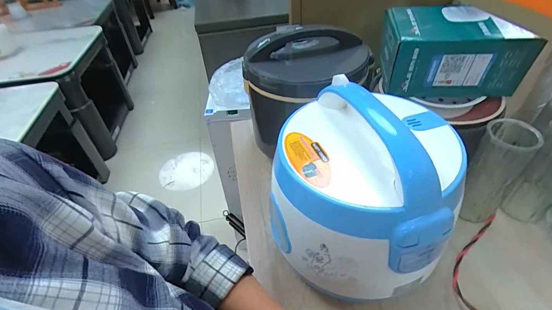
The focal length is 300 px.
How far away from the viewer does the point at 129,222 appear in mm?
286

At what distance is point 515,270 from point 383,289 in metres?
0.27

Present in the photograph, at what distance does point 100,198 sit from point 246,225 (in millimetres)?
375

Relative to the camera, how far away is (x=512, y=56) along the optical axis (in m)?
0.49

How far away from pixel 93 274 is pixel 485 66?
601 millimetres

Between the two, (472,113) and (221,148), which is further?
(221,148)

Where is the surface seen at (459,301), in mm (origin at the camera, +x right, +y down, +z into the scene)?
(289, 232, 480)

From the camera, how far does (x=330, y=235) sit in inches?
14.74

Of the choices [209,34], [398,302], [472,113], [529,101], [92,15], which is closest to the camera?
[398,302]

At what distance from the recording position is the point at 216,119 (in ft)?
3.33

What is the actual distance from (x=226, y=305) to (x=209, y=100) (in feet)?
2.52

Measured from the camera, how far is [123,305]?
7.75 inches

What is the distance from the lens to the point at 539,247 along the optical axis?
1.769ft

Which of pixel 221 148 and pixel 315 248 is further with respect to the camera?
pixel 221 148

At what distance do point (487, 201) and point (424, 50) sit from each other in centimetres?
29.5

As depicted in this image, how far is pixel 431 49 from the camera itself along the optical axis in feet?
1.62

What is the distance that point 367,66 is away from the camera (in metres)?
0.61

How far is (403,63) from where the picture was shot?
523 mm

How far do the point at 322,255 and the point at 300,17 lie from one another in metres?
0.60

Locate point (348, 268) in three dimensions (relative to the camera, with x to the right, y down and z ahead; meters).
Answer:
(0.095, 0.148, 0.397)

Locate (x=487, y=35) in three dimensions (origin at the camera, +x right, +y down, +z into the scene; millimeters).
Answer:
(333, -188, 479)

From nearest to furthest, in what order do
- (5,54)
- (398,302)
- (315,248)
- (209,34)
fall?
1. (315,248)
2. (398,302)
3. (209,34)
4. (5,54)

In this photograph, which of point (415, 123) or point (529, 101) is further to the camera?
point (529, 101)
